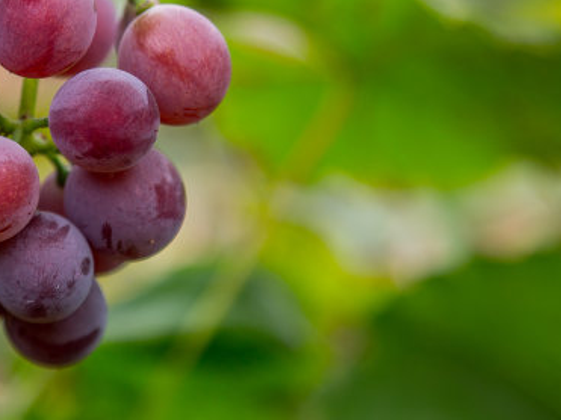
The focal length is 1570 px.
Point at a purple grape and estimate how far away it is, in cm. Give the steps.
Location: (127, 207)
Edge pixels: (68, 216), (185, 198)
Size in pixels = √((185 - 68)² + (216 - 198)²) = 118 px
Actual size ≈ 2.2 cm
Depth = focal length · actual size / size in pixels = 1570 · 2.2 / 118 = 29.3 cm
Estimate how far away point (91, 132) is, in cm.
27.3
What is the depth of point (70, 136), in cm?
27.5
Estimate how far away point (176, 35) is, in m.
0.283
